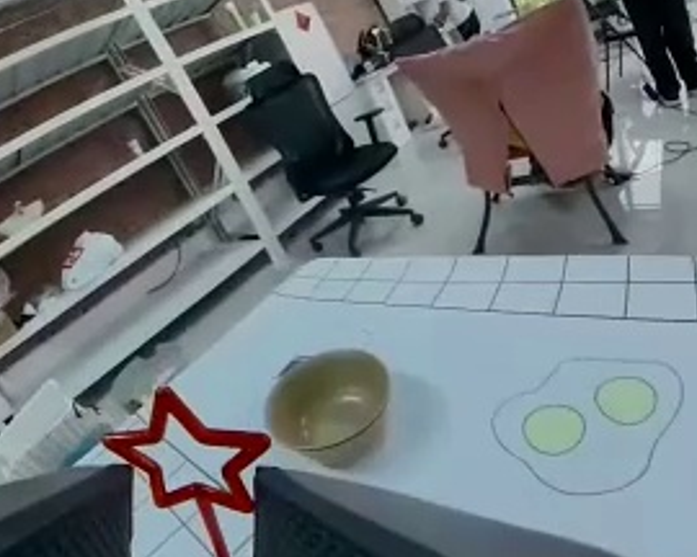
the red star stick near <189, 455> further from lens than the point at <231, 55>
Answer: no
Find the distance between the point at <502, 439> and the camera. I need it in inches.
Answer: It's about 13.1 inches away.
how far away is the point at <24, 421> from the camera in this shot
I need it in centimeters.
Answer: About 103.6 centimeters from the camera.
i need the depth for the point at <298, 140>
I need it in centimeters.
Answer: 232.7 centimeters, roughly.
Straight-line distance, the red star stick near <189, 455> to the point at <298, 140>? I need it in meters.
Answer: I get 2.194 meters.
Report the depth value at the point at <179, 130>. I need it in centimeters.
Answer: Close to 259.0 centimeters.
